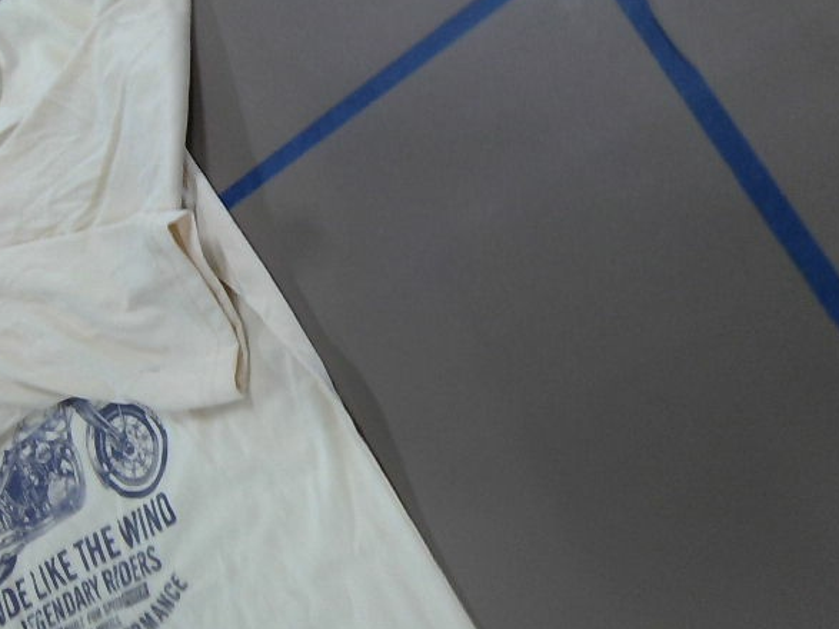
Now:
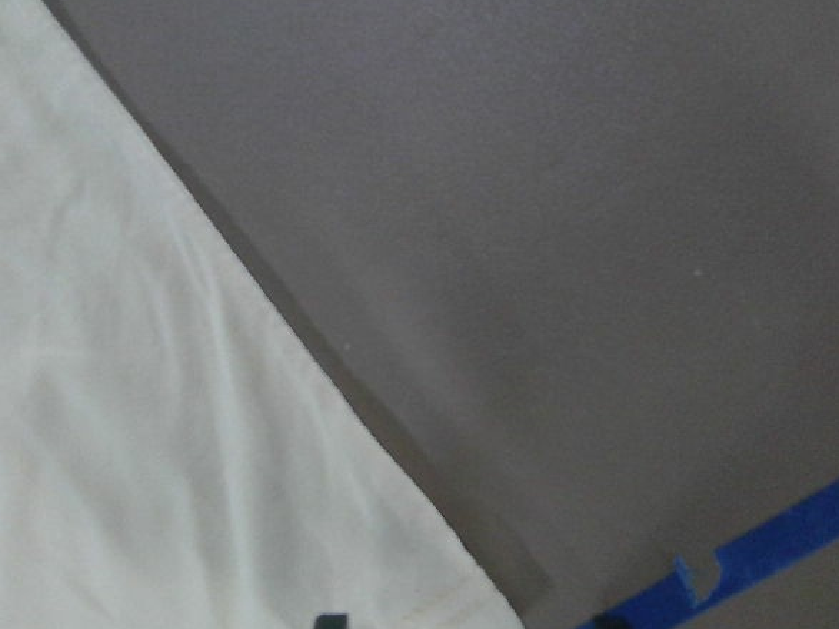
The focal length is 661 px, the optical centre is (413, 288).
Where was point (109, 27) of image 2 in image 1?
[468, 575]
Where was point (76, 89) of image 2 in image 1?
[441, 608]
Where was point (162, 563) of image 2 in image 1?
out of view
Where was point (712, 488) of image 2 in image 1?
out of view
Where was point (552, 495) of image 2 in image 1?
out of view
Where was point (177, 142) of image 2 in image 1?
out of view
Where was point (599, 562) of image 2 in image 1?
out of view
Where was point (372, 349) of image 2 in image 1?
out of view
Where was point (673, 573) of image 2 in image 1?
out of view
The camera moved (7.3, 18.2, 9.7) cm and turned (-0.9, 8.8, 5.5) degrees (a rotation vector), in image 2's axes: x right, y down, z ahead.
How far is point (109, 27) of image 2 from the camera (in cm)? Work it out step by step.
In image 1: (468, 575)
Lens distortion: small
With the camera's turn undone = (468, 575) rotated by (0.9, -8.8, -5.5) degrees = (393, 560)
Parallax in y = 560 − 27 = 533 px
Pixels from centre = 560 − 288 = 272 px
Depth = (focal length × move down − pixels from centre × move ahead) / parallax = (661 × 18.2 − 272 × 9.7) / 533 = (12030.2 − 2638.4) / 533 = 9391.8 / 533 = 17.6 cm
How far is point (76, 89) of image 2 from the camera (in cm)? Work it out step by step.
In image 1: (441, 608)
Lens distortion: small
With the camera's turn undone = (441, 608) rotated by (0.9, -8.8, -5.5) degrees = (369, 597)
Parallax in y = 597 − 89 = 508 px
Pixels from centre = 597 − 288 = 309 px
Depth = (focal length × move down − pixels from centre × move ahead) / parallax = (661 × 18.2 − 309 × 9.7) / 508 = (12030.2 − 2997.3) / 508 = 9032.9 / 508 = 17.8 cm
